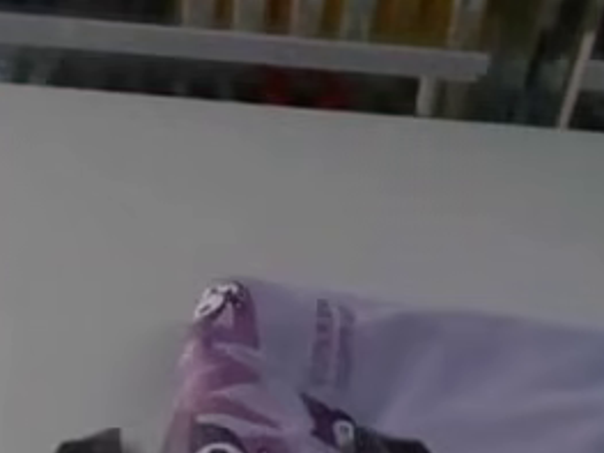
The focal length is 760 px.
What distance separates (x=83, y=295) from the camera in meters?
0.306

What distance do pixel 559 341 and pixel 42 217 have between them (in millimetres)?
238

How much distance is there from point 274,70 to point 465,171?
811 millimetres

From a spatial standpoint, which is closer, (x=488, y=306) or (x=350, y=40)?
(x=488, y=306)

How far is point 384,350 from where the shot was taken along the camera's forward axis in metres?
0.286

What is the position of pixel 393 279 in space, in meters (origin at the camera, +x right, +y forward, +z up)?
(0.041, 0.358, -0.025)

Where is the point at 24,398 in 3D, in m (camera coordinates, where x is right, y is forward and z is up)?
(-0.095, 0.246, -0.059)

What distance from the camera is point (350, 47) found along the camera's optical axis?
3.448 ft

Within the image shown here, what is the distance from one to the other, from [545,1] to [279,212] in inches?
28.12

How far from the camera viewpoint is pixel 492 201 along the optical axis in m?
0.453

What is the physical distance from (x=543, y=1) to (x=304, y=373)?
0.839 metres

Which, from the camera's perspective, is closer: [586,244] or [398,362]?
[398,362]

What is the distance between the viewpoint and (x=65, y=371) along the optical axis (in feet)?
0.858

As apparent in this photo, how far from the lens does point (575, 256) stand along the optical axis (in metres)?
0.406

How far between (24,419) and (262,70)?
3.492 ft

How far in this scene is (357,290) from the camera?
1.125ft

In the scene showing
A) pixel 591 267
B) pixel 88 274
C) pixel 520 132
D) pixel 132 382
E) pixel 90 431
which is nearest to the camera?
pixel 90 431

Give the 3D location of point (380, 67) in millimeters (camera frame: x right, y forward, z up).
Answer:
(102, 1077, 216)

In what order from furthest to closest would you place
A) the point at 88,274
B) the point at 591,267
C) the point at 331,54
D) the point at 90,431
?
the point at 331,54
the point at 591,267
the point at 88,274
the point at 90,431

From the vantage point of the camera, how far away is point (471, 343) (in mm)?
300

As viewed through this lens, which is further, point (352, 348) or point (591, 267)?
point (591, 267)

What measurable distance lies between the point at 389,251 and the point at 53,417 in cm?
19.4

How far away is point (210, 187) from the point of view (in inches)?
16.32
